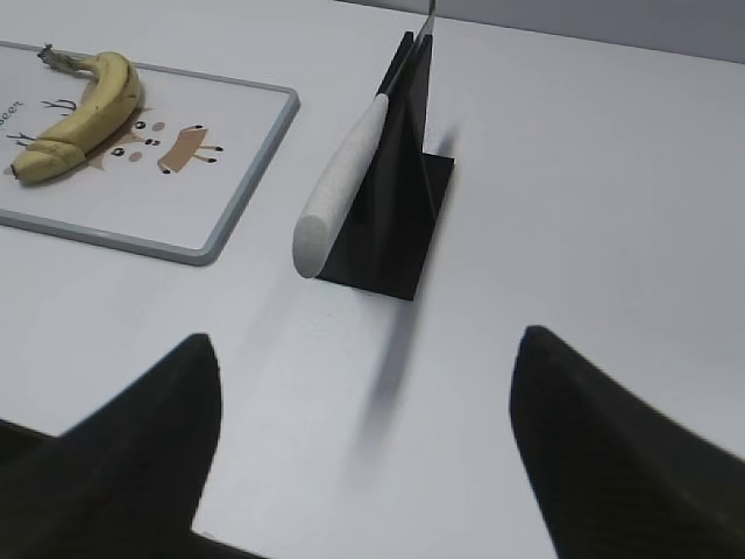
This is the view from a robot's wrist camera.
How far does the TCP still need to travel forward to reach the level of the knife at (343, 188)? roughly 18.1 cm
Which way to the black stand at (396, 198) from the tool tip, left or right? right
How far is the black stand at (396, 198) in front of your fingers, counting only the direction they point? roughly 30.8 cm
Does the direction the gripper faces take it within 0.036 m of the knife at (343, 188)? yes
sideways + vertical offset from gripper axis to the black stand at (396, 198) 2.6 cm to the right and 6.3 cm down
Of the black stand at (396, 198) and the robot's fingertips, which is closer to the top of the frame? the black stand at (396, 198)
